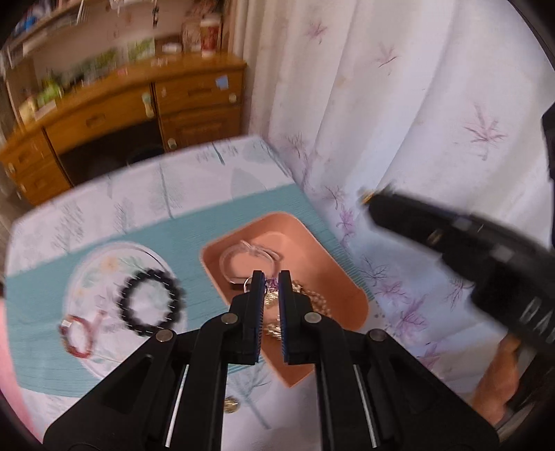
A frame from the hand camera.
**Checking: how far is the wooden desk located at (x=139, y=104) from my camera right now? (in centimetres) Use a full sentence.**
Seen from the camera, the wooden desk located at (x=139, y=104) lies at a depth of 58.2 centimetres.

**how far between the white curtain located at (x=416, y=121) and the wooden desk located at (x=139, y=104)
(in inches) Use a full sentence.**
The distance of the white curtain located at (x=416, y=121) from the wooden desk located at (x=139, y=104) is about 32.3 inches.

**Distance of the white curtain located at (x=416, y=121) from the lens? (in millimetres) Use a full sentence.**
From the lens, the white curtain located at (x=416, y=121) is about 229 millimetres away.

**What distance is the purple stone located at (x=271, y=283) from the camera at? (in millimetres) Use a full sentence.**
The distance from the camera to the purple stone located at (x=271, y=283) is 257 millimetres.

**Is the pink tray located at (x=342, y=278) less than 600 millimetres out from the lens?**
Yes

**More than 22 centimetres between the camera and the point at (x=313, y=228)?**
Yes

